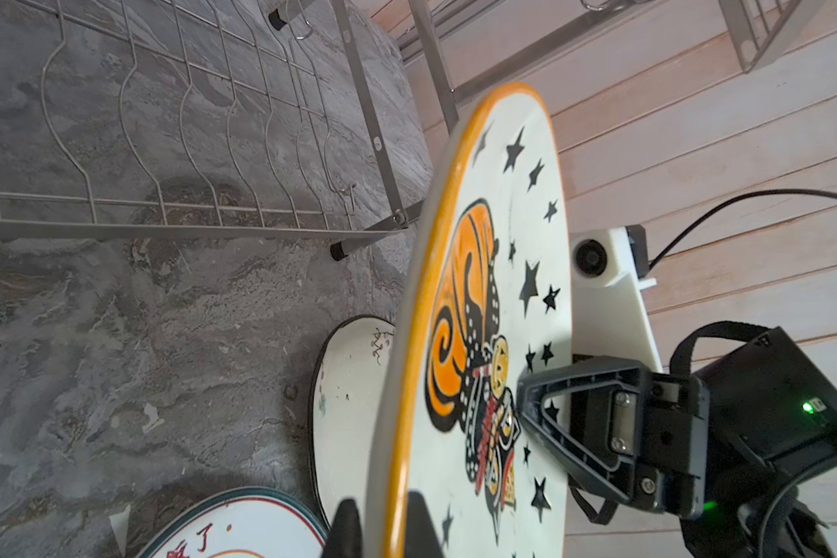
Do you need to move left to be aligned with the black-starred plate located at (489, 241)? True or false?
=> False
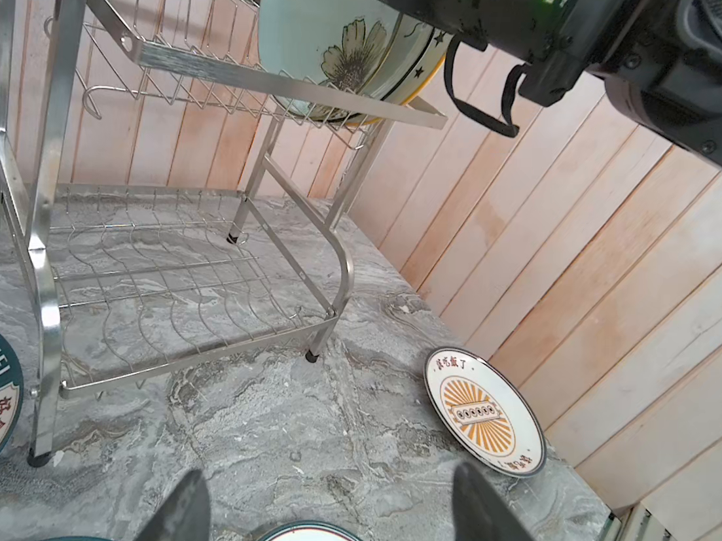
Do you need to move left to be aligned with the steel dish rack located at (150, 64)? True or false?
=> True
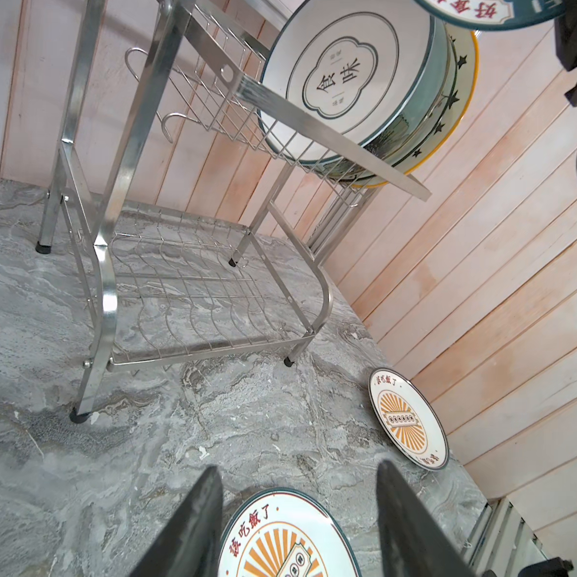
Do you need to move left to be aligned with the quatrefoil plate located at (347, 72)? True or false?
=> False
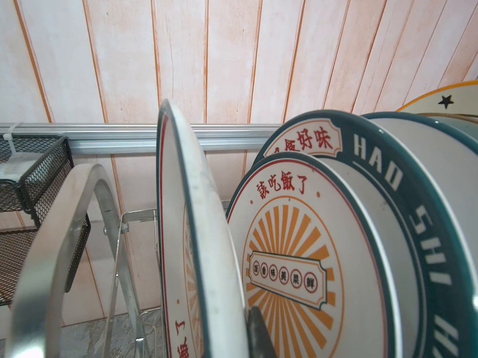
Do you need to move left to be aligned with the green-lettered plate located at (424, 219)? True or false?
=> False
